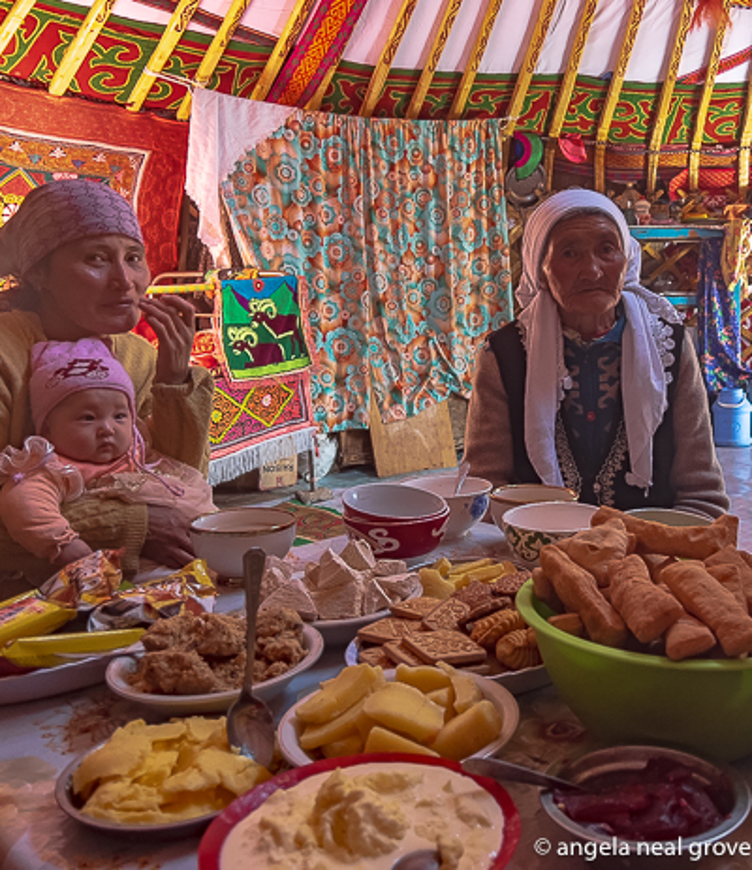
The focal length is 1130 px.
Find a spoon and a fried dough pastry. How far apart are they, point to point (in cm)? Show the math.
Spoon: pixel (247, 705), depth ≈ 87.1 cm
Fried dough pastry: pixel (675, 534), depth ≈ 95.7 cm
Gap across the image ≈ 37.4 cm
Depth gap = 95.7 - 87.1 = 8.6 cm
Distance = √(gap across the image² + depth gap²) = √(37.4² + 8.6²) = 38.4 cm
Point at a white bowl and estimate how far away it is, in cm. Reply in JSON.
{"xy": [487, 750], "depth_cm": 81.4}
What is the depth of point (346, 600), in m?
1.089
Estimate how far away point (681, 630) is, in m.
0.793
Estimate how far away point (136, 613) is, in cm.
108.4
